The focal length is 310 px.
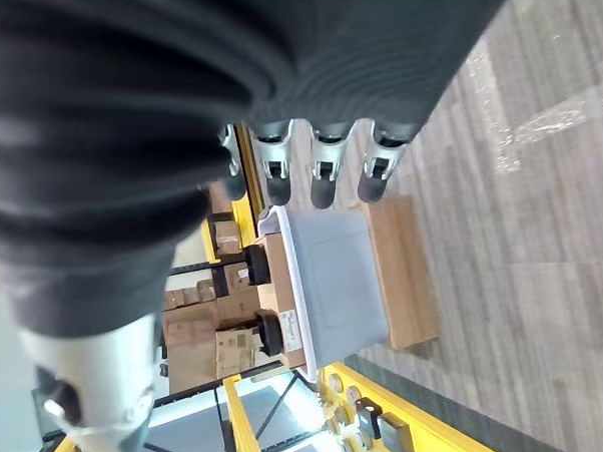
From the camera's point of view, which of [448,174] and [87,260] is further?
[448,174]

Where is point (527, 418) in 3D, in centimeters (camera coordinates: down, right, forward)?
(54.3, 63.4, 90.5)

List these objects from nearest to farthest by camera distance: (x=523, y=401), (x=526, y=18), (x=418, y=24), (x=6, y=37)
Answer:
1. (x=6, y=37)
2. (x=418, y=24)
3. (x=526, y=18)
4. (x=523, y=401)

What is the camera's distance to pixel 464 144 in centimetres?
97.9

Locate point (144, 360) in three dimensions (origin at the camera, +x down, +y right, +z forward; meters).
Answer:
(0.036, -0.042, 0.081)

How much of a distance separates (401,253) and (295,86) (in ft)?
3.523

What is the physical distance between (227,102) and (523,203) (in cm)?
96.0

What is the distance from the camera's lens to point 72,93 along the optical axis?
0.161ft

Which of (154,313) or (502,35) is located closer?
(154,313)

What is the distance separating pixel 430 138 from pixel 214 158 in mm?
1146

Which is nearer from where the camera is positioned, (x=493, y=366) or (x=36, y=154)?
(x=36, y=154)

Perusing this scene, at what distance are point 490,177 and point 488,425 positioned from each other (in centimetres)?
78.0

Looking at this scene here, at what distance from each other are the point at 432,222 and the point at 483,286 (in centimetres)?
26.3

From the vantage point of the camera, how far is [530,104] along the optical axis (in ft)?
2.607

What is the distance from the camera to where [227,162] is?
0.076 m

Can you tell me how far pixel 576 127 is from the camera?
71.4 centimetres

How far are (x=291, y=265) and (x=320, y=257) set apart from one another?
0.332 ft

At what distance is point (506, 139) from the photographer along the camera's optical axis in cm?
86.0

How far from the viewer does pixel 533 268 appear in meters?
0.841

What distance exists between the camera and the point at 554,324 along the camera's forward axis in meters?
0.811

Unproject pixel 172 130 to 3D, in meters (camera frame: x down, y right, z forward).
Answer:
(-0.019, -0.025, 0.062)

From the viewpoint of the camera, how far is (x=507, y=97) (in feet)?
2.763

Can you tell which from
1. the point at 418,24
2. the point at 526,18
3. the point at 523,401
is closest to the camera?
the point at 418,24
